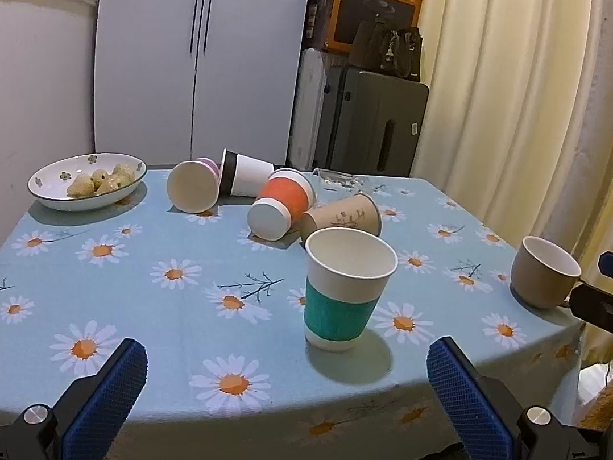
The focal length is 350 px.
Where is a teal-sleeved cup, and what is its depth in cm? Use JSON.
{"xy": [333, 314], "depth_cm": 27.5}
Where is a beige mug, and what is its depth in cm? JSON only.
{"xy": [545, 270], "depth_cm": 35.3}
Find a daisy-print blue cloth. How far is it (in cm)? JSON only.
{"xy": [245, 414], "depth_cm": 23.6}
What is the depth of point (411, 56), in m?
1.24
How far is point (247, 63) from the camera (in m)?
1.53
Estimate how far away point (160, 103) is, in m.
1.52
